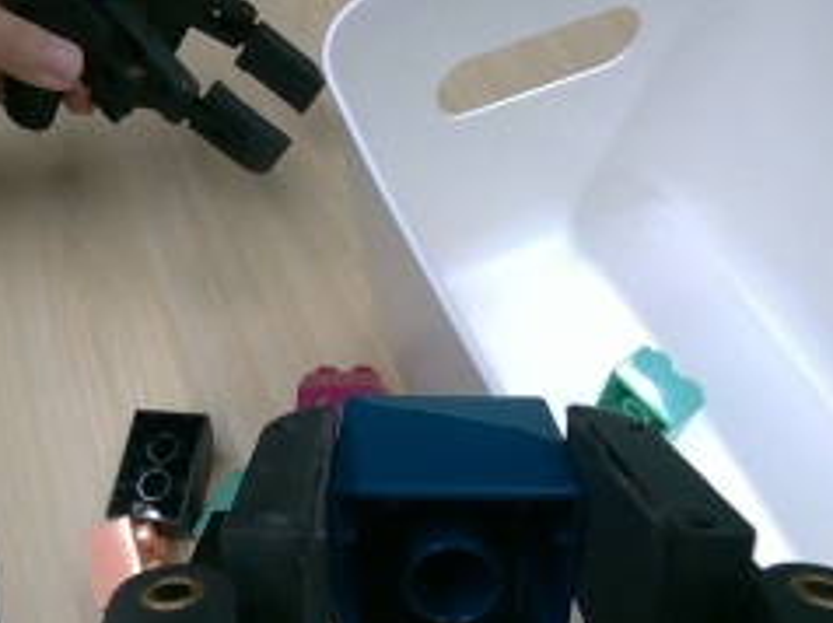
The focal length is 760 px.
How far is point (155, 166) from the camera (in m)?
0.409
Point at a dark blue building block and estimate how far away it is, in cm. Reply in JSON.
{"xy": [453, 491], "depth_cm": 9.3}
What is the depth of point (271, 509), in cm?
7.6
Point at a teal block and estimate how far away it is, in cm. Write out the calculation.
Pixel: (649, 390)
Endpoints: (613, 370), (694, 411)
Size in pixels = sqrt((694 - 613)^2 + (411 - 370)^2) = 91 px
Actual size: about 3.3 cm
Distance = focal length * actual size / size in pixels = 760 * 3.3 / 91 = 27.6 cm
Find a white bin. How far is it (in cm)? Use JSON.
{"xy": [803, 197], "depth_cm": 29.8}
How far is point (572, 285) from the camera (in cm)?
34.8
